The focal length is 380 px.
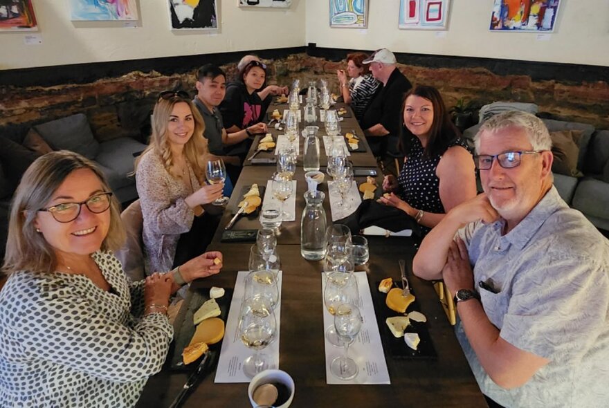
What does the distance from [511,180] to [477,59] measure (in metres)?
3.99

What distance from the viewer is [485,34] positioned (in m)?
4.34

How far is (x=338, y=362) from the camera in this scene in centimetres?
103

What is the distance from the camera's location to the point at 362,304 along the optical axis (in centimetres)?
124

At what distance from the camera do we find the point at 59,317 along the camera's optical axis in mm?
942

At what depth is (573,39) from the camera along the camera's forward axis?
3.75m

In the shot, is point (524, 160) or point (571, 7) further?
point (571, 7)

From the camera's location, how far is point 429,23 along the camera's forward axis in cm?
473

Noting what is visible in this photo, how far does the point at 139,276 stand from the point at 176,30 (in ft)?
11.8

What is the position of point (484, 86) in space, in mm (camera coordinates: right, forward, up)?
(2142, 4547, 1407)

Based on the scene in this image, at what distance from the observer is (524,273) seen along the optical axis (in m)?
1.05

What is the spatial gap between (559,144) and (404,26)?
2568mm

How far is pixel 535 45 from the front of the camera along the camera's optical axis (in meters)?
4.00

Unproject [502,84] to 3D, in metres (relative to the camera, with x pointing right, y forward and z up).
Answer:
(2.27, 4.38, 1.38)

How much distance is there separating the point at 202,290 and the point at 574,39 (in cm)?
431

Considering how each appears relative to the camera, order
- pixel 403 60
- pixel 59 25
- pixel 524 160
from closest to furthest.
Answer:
pixel 524 160, pixel 59 25, pixel 403 60

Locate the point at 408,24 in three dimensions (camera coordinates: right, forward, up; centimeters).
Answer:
(135, 495, 233)

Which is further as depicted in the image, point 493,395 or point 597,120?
point 597,120

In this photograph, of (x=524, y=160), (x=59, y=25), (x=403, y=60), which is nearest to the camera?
(x=524, y=160)

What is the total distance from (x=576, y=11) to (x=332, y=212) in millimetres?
3605

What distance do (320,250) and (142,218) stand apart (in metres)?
1.07

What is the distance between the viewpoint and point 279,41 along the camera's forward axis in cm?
588

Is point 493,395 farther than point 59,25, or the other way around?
point 59,25
